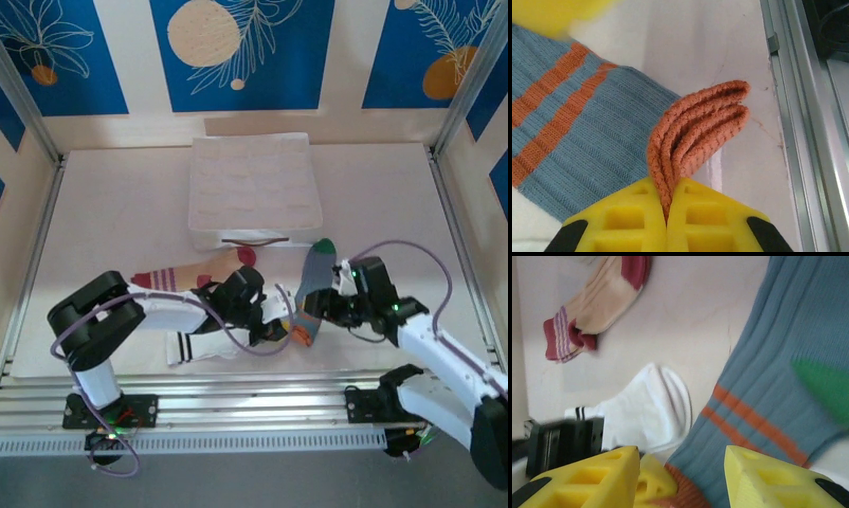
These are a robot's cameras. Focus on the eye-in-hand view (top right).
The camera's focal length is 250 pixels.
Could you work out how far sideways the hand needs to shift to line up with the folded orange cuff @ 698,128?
Measured sideways from the fingers, the position of the folded orange cuff @ 698,128 is 1.2 cm to the right.

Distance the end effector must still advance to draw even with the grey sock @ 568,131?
Moving straight along its axis, the tool tip reaches the level of the grey sock @ 568,131 after 3.5 cm.

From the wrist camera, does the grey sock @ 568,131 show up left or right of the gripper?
Relative to my fingers, the grey sock @ 568,131 is on my left.

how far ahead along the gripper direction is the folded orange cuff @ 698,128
The forward distance from the fingertips along the gripper's pointing direction to the folded orange cuff @ 698,128 is 1.4 cm.

